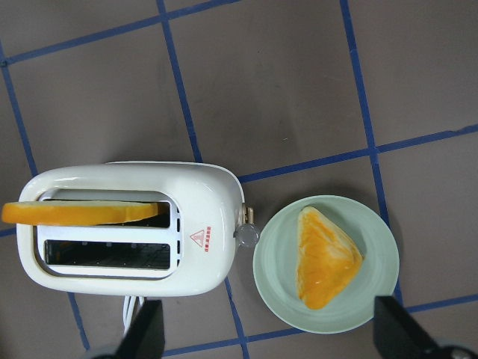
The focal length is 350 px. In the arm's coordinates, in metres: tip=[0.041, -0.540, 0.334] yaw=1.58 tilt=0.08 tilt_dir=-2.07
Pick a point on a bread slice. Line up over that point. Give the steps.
Bread slice: pixel (329, 262)
Spot straight below the gripper: (265, 202)
Error right in the picture ≈ 0.080 m
Error up in the picture ≈ -0.072 m
Picture right, in the arm's axes = (cos(yaw), sin(yaw)) = (cos(1.58), sin(1.58)) = (-0.009, 1.000)
Picture up, in the arm's axes = (-sin(yaw), cos(yaw)) = (-1.000, -0.009)
Move = error right × picture right + error up × picture up = 0.080 × (-0.009, 1.000) + (-0.072) × (-1.000, -0.009) = (0.071, 0.081) m
New position = tip + move = (0.041, -0.540) + (0.071, 0.081) = (0.112, -0.459) m
Distance to move = √(0.071² + 0.081²) = 0.108 m
Already lined up (within 0.02 m)? 0.108 ≥ 0.02, so no
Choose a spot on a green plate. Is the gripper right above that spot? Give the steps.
Green plate: pixel (351, 310)
Spot straight below the gripper: (265, 202)
Error right in the picture ≈ 0.120 m
Error up in the picture ≈ -0.157 m
Picture right, in the arm's axes = (cos(yaw), sin(yaw)) = (cos(1.58), sin(1.58)) = (-0.009, 1.000)
Picture up, in the arm's axes = (-sin(yaw), cos(yaw)) = (-1.000, -0.009)
Move = error right × picture right + error up × picture up = 0.120 × (-0.009, 1.000) + (-0.157) × (-1.000, -0.009) = (0.156, 0.121) m
New position = tip + move = (0.041, -0.540) + (0.156, 0.121) = (0.197, -0.419) m
Distance to move = √(0.156² + 0.121²) = 0.197 m
Lined up (within 0.02 m)? 0.197 ≥ 0.02, so no
